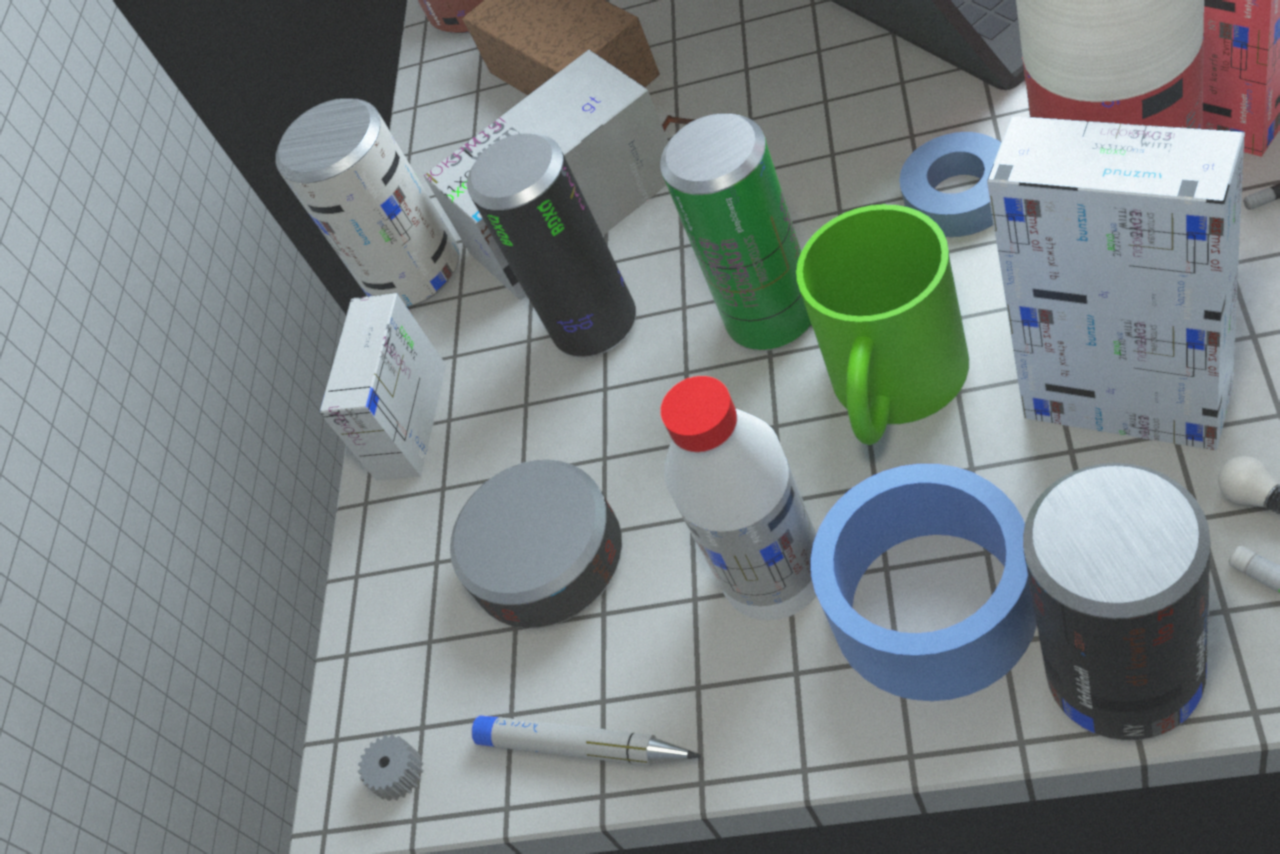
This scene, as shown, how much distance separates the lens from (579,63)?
853mm

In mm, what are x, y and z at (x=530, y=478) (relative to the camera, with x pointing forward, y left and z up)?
(730, 57, -27)

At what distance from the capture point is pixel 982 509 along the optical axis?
63.3cm

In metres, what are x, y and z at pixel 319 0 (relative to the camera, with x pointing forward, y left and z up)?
(2.879, 0.657, 0.874)

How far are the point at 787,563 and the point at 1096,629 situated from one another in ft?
0.539

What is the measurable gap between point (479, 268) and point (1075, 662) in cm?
47.1

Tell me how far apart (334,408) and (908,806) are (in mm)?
358

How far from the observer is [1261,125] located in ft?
2.395

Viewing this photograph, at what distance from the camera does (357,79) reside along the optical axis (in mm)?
2681

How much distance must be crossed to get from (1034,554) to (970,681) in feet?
0.376

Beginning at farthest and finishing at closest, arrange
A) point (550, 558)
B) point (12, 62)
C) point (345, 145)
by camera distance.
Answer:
point (12, 62), point (345, 145), point (550, 558)

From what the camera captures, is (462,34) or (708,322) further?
(462,34)

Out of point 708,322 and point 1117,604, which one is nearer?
point 1117,604

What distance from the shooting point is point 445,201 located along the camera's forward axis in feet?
2.739

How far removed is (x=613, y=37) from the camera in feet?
2.931

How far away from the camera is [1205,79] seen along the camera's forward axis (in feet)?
2.393

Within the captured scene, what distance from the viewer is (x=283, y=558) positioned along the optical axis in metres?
1.445
